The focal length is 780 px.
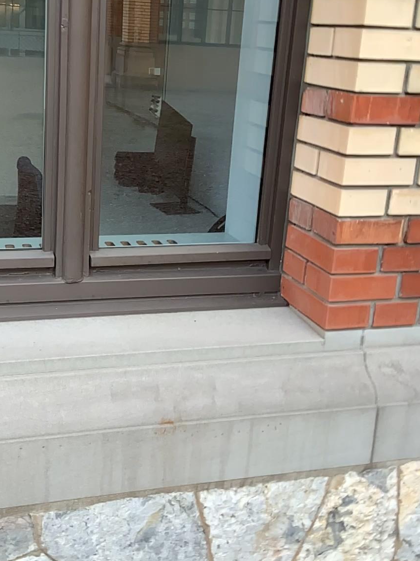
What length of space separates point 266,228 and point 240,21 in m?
1.62

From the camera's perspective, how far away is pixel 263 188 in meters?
2.06

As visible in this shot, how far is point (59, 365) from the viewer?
5.55 ft

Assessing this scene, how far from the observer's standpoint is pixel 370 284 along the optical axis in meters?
1.91

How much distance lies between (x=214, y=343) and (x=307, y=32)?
0.76 meters

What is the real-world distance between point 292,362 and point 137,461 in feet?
1.42

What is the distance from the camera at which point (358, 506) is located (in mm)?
1998

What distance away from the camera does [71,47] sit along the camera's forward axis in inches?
67.8

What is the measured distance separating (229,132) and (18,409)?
214 cm

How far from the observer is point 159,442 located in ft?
5.68

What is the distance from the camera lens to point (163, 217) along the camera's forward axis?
3.75 meters

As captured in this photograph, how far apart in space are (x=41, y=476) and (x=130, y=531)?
0.26 metres

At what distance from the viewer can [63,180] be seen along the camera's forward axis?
1.79 meters

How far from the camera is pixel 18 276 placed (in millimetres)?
1841

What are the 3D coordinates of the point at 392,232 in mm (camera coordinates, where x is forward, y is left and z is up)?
(1885, -431, 115)

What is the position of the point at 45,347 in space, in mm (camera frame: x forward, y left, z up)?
(1704, 362, -146)

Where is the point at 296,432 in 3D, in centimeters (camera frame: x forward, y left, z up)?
(185, -20, -35)

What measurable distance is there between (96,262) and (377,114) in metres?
0.75
